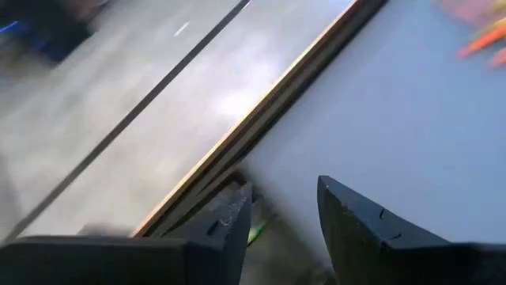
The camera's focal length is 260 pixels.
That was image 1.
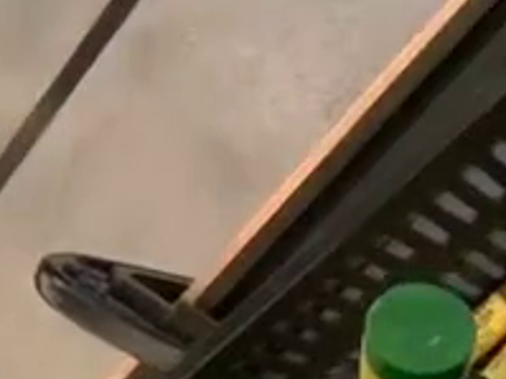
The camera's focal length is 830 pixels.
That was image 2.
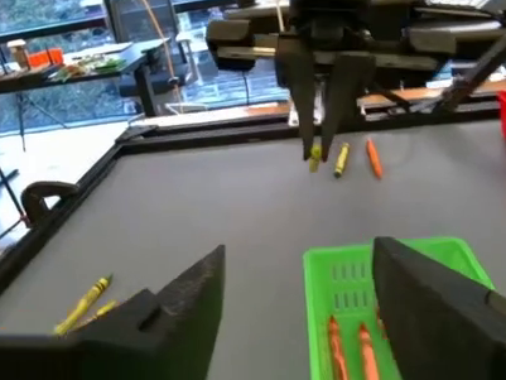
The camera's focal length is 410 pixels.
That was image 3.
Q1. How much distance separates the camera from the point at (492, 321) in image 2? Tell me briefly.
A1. Close to 169 millimeters.

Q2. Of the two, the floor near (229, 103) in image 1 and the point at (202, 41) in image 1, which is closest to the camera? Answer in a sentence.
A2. The floor near (229, 103) in image 1 is closer to the camera.

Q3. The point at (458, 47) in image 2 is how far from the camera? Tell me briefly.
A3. Depth: 188 millimeters.

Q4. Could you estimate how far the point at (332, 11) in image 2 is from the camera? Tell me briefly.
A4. Maybe 1340 millimeters.

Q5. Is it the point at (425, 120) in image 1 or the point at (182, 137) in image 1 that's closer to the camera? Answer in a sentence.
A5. Pretty sure it's the point at (425, 120) in image 1.

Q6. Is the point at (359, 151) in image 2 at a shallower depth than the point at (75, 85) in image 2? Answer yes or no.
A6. Yes

